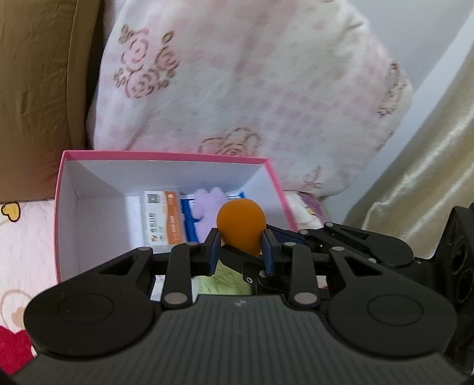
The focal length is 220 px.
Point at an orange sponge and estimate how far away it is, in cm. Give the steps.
Pixel: (240, 218)
Endpoints: (235, 247), (246, 199)
Size in the image = √((246 − 235)² + (247 − 199)²) = 49 px
Physical size ≈ 3.7 cm
Depth = focal length × physical size ÷ size in the image = 220 × 3.7 ÷ 49 = 16.6 cm
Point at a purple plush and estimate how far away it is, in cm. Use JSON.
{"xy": [208, 202], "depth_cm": 31.7}
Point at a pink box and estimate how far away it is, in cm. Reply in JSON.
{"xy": [101, 186], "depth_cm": 25.8}
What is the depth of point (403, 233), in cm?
57.4
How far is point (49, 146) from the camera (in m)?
0.178
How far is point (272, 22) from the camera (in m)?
0.189
